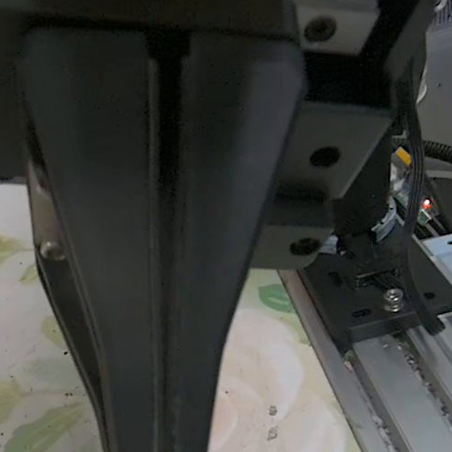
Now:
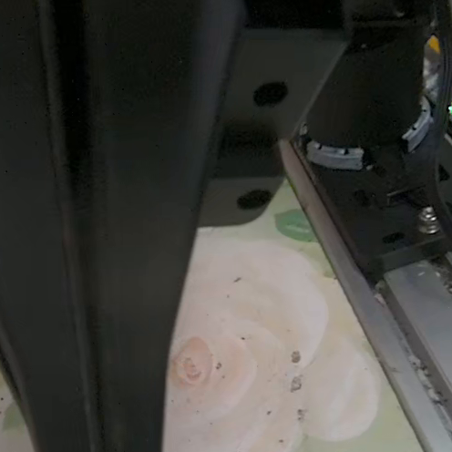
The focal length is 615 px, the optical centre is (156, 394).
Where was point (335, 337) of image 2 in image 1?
[309, 395]
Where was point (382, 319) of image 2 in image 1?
[349, 383]
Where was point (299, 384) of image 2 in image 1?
[275, 433]
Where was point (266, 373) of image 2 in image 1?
[246, 423]
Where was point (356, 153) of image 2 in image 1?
[332, 240]
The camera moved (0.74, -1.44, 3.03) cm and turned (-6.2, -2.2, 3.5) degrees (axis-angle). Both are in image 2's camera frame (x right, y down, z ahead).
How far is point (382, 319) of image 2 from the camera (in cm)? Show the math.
Same point in image 1: (349, 383)
Lens distortion: small, but non-square pixels can throw off triangulation
Depth by eye ≈ 28.5 cm
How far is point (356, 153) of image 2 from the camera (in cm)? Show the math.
Same point in image 1: (332, 240)
Lens distortion: small, but non-square pixels can throw off triangulation
Depth by eye ≈ 33.2 cm
